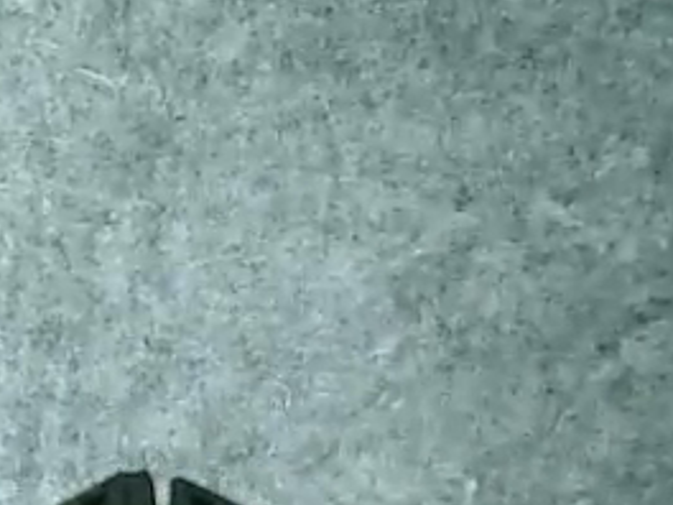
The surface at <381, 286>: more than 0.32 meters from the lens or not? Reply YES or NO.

NO

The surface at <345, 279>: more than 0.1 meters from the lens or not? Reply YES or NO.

YES

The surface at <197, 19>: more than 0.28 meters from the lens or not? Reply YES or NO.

NO

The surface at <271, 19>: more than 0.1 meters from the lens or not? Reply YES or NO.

YES

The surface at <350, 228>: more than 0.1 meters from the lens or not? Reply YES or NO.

YES

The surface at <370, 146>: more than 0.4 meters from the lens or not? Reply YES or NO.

NO

